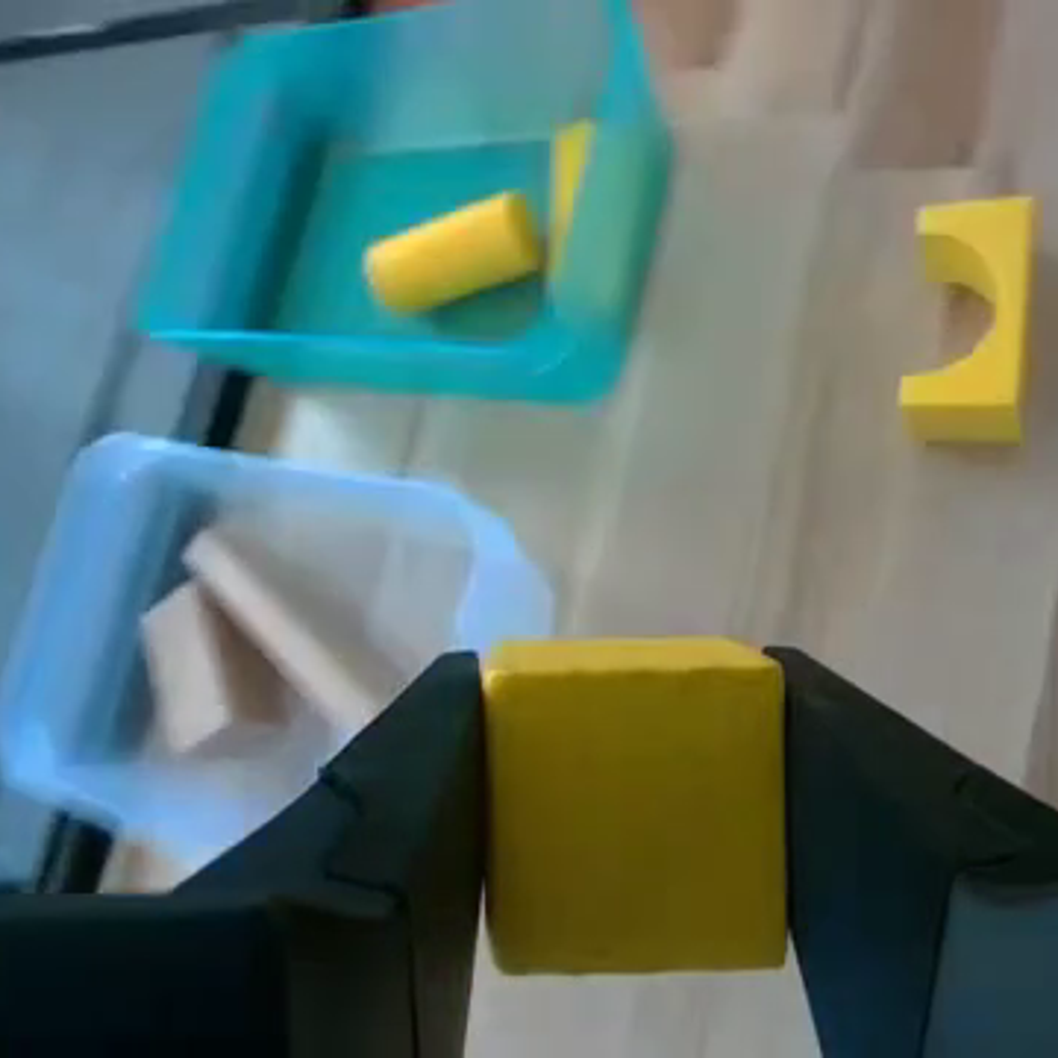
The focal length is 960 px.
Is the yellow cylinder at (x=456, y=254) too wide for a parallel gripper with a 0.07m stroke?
Nope.
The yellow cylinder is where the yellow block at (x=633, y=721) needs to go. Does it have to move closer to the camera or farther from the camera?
farther
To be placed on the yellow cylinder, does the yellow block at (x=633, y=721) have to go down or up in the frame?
up
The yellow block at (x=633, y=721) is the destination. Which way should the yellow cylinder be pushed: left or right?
right
